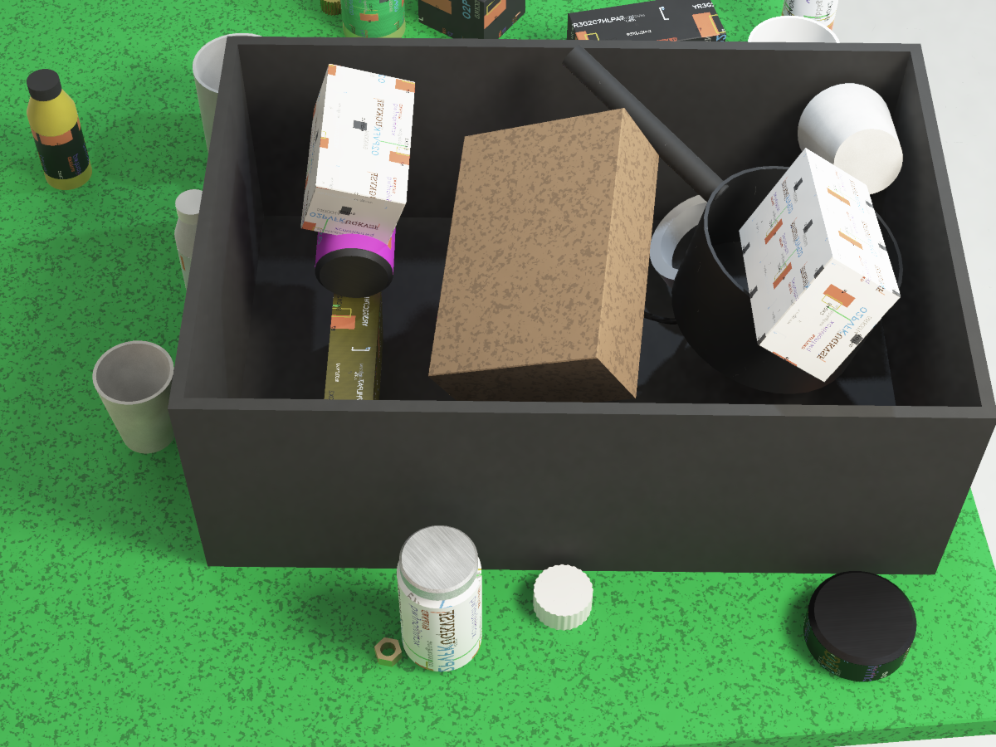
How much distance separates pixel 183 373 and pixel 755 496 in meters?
0.444

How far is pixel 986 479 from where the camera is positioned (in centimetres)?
228.5

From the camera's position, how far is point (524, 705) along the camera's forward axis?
1328 mm

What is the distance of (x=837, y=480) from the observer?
1.292m

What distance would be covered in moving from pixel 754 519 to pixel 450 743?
29.4 centimetres

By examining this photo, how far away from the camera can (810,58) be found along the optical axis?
1.471 m

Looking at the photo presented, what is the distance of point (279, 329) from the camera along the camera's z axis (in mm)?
1552

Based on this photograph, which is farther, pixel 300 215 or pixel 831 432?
pixel 300 215

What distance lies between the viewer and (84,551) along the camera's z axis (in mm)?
1411

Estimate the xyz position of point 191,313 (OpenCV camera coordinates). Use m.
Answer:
(-0.231, -0.045, 1.283)

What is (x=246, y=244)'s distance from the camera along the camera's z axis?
5.005ft

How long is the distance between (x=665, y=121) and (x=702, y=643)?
476mm

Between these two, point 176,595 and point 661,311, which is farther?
point 661,311

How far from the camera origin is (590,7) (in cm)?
182.7

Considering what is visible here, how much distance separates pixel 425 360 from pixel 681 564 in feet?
1.006

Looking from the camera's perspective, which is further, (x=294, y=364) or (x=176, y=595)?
(x=294, y=364)

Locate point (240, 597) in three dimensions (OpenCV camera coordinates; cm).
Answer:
(-21.0, 18.2, 138.6)
